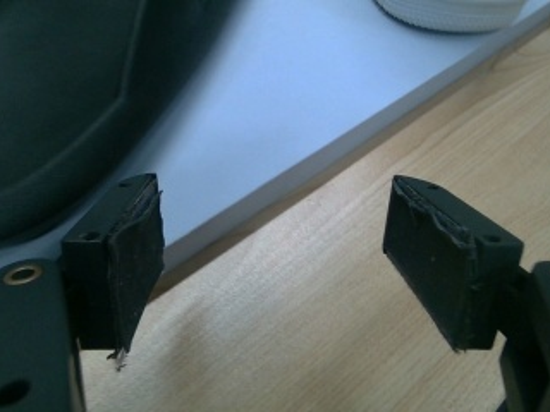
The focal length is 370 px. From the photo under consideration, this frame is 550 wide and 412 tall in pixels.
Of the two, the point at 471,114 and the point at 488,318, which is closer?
the point at 488,318

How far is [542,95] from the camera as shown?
0.219m

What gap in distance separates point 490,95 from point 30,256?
237 millimetres

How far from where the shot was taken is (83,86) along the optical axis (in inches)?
5.01

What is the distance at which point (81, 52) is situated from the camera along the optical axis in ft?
0.449

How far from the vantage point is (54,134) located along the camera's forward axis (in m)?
0.115

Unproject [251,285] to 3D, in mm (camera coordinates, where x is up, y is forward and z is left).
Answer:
(-30, 141, 9)

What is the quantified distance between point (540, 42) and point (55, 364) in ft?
1.012

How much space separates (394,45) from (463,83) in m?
0.050

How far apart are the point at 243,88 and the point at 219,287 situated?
9.1 centimetres

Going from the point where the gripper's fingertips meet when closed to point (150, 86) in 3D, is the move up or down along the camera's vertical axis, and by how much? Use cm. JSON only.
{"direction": "up", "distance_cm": 3.8}

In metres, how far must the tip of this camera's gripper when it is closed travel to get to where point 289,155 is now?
0.050

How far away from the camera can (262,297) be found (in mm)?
139

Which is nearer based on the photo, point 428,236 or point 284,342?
point 428,236

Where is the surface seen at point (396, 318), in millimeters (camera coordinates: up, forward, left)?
(-42, 140, -44)

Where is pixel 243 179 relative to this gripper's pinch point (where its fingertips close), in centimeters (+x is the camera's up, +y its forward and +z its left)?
(0.6, 3.8, 1.0)

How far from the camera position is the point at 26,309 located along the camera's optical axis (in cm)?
5.9

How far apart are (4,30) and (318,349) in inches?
6.75

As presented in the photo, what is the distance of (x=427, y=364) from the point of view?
5.24 inches

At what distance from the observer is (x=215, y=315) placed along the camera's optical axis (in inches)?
5.26

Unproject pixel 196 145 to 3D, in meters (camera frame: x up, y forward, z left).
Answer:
(0.025, 0.152, 0.032)

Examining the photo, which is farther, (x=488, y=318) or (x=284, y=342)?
(x=284, y=342)

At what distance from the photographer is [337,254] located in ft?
0.498

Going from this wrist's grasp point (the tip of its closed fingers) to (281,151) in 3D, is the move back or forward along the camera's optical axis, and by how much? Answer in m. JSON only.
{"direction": "forward", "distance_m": 0.047}

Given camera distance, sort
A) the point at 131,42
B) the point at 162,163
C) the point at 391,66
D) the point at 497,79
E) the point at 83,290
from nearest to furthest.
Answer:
the point at 83,290 < the point at 131,42 < the point at 162,163 < the point at 391,66 < the point at 497,79

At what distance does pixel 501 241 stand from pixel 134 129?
4.33 inches

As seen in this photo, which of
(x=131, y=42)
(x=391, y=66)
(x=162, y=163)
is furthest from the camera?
(x=391, y=66)
